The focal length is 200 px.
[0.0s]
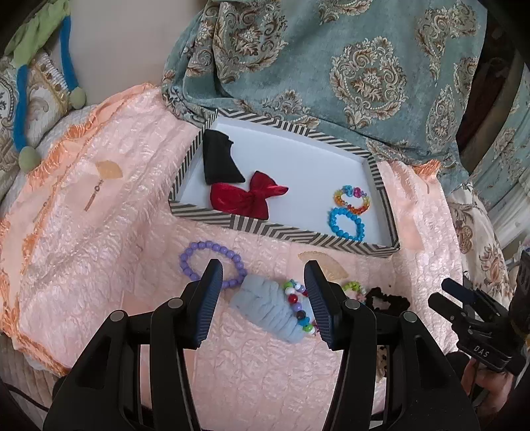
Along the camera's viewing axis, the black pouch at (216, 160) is 269 mm out.
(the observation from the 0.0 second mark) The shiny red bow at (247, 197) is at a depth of 262 mm.
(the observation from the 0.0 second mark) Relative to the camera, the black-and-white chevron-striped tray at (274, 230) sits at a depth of 244 mm.
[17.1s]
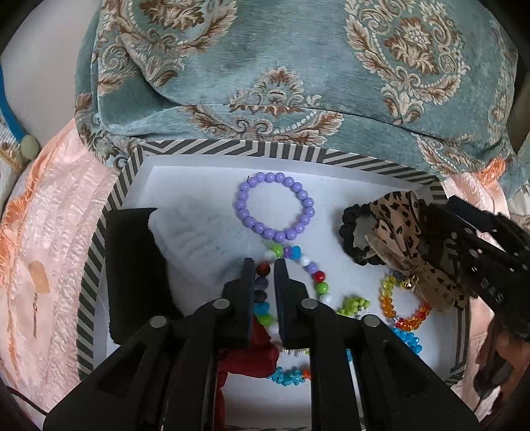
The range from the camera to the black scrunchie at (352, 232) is 156 mm.
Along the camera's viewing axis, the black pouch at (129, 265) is 117 mm out.
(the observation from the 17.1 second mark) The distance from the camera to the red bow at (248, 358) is 105 mm.
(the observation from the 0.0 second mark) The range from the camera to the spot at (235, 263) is 234 mm.
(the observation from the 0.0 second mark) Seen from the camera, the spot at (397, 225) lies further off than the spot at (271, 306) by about 145 mm.
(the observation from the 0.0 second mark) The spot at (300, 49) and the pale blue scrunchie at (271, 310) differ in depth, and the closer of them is the pale blue scrunchie at (271, 310).
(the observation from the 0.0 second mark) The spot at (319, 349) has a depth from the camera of 190 mm.
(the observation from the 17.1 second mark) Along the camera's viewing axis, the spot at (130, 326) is 101 mm out.
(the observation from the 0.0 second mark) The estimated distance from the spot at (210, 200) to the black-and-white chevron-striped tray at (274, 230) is 98 mm.
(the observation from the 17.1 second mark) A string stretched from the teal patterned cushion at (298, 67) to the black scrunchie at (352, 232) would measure 192 mm.
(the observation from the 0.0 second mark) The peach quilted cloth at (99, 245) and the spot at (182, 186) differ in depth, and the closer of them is the peach quilted cloth at (99, 245).
